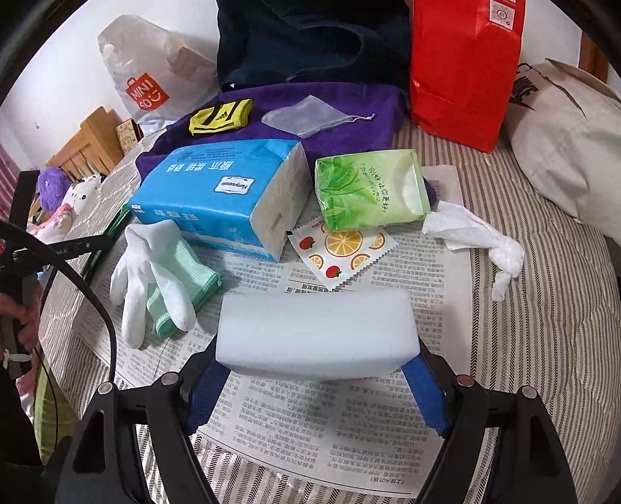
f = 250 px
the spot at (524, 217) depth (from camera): 6.7 in
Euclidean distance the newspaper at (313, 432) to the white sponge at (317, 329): 2.8 in
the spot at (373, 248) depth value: 6.9 in
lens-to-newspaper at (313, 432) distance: 4.3 in
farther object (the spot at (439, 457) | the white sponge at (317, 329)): The white sponge at (317, 329)
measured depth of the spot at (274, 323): 3.7 in
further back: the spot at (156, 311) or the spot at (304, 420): The spot at (156, 311)
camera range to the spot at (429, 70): 7.4 in
